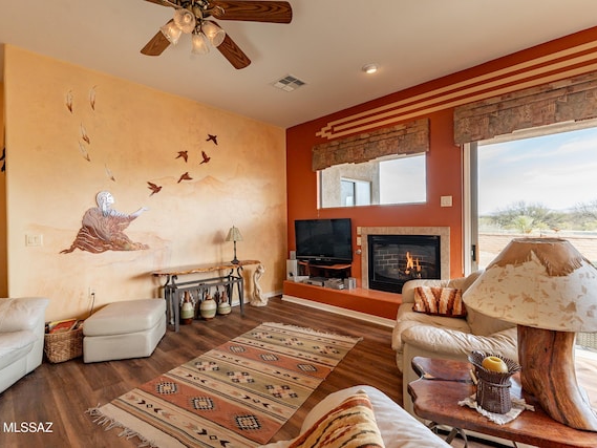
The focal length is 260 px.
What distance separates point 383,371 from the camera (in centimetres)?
224

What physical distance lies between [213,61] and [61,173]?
2013 mm

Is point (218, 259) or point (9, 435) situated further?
point (218, 259)

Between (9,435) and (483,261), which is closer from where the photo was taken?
(9,435)

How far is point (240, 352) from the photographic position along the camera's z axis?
2627 millimetres

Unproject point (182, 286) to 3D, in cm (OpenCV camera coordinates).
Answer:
(-159, 86, 357)

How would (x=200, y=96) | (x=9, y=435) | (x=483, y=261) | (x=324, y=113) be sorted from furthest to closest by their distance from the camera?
(x=324, y=113) > (x=200, y=96) > (x=483, y=261) > (x=9, y=435)

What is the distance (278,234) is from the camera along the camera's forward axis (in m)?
4.89

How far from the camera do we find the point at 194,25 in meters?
1.77

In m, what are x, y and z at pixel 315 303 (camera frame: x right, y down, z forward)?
(0.26, 1.23, 4.02)

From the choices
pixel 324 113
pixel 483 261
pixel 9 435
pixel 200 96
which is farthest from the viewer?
pixel 324 113

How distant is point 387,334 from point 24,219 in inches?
157

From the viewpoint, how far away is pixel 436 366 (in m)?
1.29

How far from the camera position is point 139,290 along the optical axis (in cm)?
326

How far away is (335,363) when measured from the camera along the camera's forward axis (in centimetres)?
240

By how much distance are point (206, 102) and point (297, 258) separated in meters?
2.82

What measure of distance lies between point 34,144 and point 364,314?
416 cm

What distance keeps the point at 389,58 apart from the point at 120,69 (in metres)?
2.99

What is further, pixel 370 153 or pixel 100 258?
pixel 370 153

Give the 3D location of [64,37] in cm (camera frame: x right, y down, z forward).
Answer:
(-215, -172, 240)

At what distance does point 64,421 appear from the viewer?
1.71 metres

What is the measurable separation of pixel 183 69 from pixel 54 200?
6.45ft

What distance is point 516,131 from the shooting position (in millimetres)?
2803
